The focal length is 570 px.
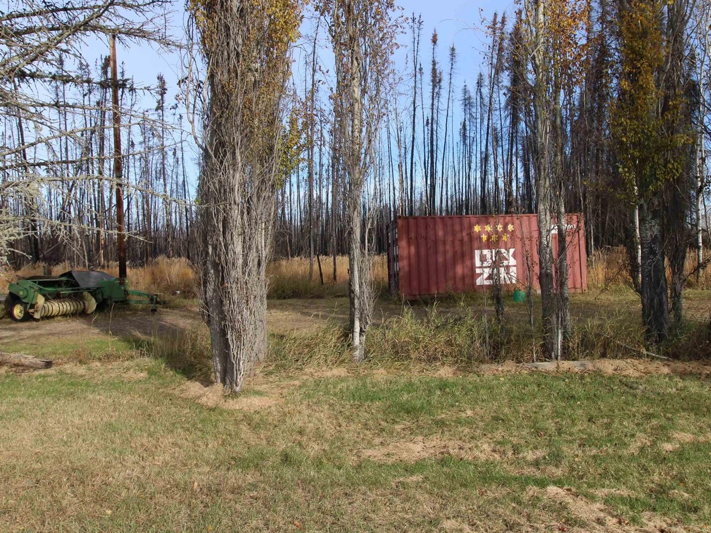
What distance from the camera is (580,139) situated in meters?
10.5

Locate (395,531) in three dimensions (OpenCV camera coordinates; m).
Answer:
(0.26, 1.69, 3.60)

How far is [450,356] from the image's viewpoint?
8.06 meters

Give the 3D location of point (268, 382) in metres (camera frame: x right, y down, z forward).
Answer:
(-1.12, 1.51, 7.46)

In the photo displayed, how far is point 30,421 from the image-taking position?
6263mm

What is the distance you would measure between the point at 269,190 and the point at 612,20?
18.2 ft

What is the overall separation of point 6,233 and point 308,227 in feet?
94.9

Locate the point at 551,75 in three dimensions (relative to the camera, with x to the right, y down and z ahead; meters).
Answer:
(2.64, -2.57, 7.48)

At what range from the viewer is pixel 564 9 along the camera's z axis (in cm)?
741

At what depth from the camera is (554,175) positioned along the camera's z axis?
7560 mm

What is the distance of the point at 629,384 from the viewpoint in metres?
6.62

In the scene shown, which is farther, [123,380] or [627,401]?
[123,380]

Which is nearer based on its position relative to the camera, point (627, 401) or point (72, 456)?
point (72, 456)

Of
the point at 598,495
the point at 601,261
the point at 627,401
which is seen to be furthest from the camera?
the point at 601,261

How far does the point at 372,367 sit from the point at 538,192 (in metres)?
3.35

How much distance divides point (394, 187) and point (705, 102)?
66.0 ft

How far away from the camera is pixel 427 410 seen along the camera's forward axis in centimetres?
619

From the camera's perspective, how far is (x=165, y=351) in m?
9.21

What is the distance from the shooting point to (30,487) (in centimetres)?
457

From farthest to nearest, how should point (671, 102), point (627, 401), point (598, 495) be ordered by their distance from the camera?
1. point (671, 102)
2. point (627, 401)
3. point (598, 495)

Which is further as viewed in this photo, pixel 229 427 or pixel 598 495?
pixel 229 427

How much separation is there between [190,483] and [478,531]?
7.53 ft

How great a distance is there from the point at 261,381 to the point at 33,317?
8.55 meters
